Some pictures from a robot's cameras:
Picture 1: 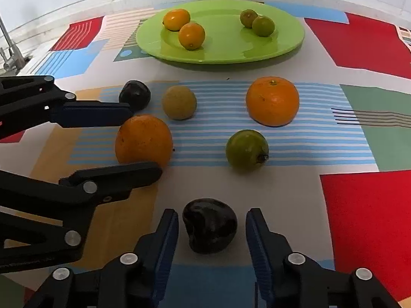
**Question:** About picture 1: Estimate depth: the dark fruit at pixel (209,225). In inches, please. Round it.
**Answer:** 4 in

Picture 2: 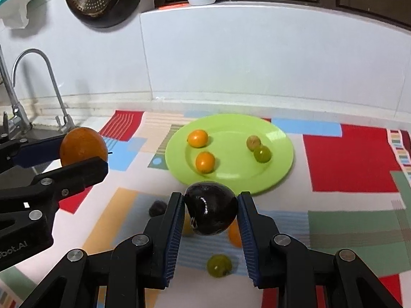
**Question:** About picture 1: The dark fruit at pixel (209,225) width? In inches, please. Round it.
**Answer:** 1 in

